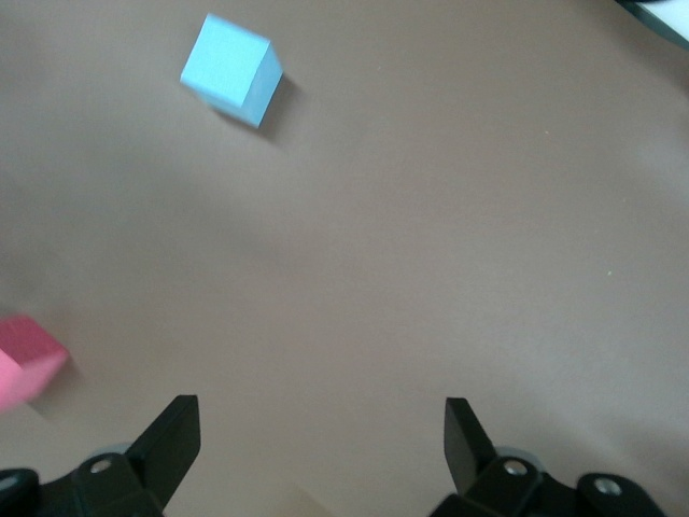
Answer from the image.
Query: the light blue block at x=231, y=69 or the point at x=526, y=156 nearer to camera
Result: The light blue block at x=231, y=69.
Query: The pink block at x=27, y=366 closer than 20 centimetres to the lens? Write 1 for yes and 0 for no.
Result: 0
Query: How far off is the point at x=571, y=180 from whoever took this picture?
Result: 40.5 centimetres.
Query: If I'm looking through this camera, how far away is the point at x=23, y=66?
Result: 42.2 centimetres.
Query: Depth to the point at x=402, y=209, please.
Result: 41.2 centimetres.
